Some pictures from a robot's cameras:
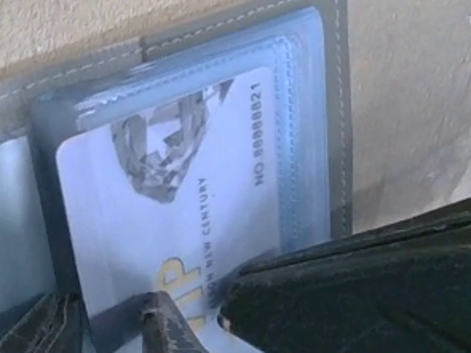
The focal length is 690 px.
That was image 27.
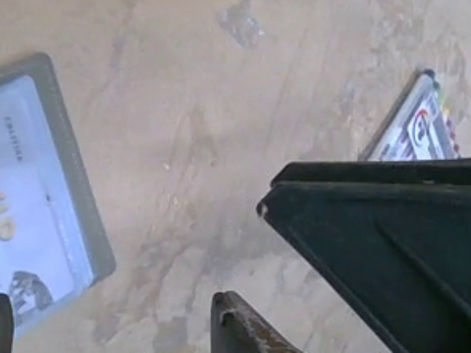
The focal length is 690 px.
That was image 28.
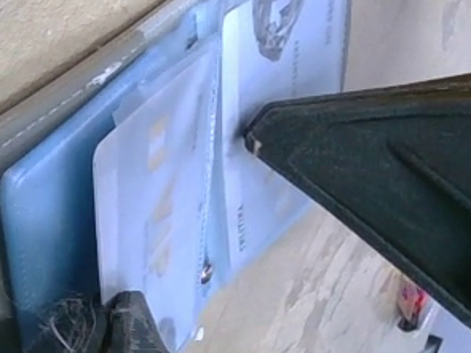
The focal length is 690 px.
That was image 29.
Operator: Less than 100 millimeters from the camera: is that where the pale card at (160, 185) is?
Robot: nope
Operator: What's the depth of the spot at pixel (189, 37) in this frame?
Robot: about 156 millimeters
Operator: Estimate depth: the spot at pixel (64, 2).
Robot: about 125 millimeters
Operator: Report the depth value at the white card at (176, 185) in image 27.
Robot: about 147 millimeters
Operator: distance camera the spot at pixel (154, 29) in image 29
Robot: about 147 millimeters
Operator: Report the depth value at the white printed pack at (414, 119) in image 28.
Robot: about 488 millimeters
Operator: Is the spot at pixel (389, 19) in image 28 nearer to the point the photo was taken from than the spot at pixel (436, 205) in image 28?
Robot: nope
